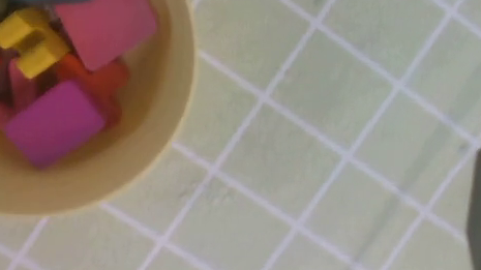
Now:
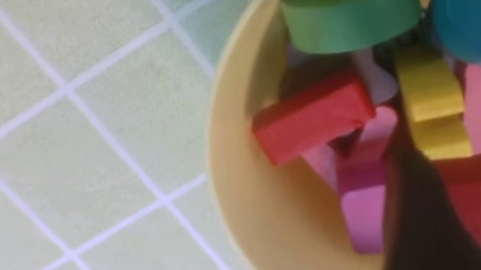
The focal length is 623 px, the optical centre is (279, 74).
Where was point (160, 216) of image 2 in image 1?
out of view
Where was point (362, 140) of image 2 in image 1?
[9, 81]
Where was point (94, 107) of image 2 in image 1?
out of view
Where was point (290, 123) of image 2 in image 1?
out of view
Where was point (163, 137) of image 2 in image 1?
out of view
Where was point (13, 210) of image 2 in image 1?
out of view
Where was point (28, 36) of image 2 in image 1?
out of view
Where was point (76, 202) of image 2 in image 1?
out of view
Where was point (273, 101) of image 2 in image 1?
out of view
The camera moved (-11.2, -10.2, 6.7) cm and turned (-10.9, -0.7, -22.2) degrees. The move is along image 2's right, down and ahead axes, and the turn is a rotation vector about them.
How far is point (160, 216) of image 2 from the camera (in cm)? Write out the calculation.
In image 1: out of view, so can't triangulate
Depth ≈ 21.2 cm
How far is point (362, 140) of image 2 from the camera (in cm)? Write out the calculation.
In image 1: (9, 81)
Lens distortion: small
With the camera's turn undone = (9, 81) rotated by (10.9, 0.7, 22.2) degrees = (50, -140)
Disparity in x = 50 − 362 = -312 px
Pixels from centre = 50 − 279 = -229 px
Depth = (focal length × move right − pixels from centre × move ahead) / disparity = (623 × (-11.2) − (-229) × 6.7) / (-312) = (-6977.6 − (-1534.3)) / (-312) = -5443.3 / (-312) = 17.4 cm
